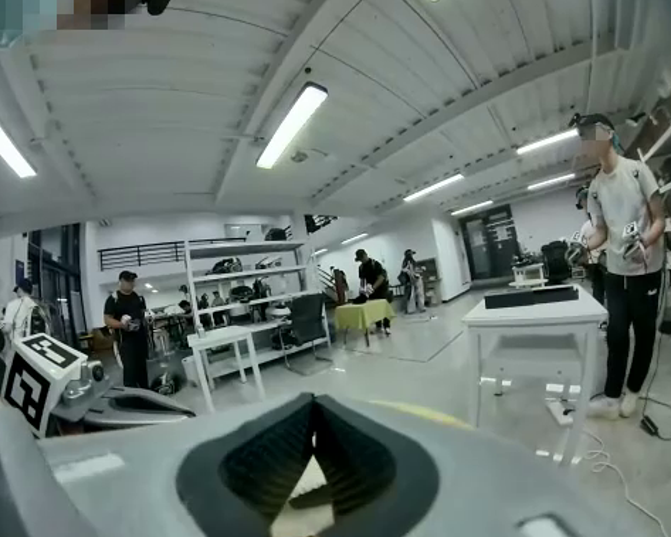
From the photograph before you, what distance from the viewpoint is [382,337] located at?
3677 millimetres

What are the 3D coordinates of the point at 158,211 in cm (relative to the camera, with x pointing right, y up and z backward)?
(-281.5, 98.5, -275.4)

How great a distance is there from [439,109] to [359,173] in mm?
1569

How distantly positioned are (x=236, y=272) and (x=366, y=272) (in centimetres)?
234.1

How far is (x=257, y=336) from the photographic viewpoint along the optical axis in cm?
325.1

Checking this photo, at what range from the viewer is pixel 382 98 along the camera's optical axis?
82.83 inches

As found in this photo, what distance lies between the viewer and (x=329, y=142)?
2779mm

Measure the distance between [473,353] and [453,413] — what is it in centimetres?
84.5

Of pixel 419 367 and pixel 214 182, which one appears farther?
pixel 214 182

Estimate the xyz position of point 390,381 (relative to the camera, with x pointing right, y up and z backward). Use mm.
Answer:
(597, -1165, -2036)

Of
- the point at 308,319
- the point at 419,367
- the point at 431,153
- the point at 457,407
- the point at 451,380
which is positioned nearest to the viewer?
the point at 457,407

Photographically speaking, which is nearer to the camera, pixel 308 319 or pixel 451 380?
pixel 451 380

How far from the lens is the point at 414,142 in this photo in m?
2.75

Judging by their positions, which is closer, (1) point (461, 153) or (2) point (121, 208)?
(2) point (121, 208)

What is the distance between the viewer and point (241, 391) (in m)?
2.11

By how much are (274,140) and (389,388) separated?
2.70 m

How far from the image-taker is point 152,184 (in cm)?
240.6

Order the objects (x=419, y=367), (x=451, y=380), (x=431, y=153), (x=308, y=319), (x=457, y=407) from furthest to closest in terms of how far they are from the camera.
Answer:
(x=431, y=153), (x=308, y=319), (x=419, y=367), (x=451, y=380), (x=457, y=407)

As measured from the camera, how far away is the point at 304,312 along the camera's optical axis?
8.751 ft

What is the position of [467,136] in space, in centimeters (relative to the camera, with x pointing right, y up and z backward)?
(212.8, 211.6, -295.1)

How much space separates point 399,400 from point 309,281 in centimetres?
272.5

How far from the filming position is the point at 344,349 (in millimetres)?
3368

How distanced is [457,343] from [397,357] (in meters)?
0.87
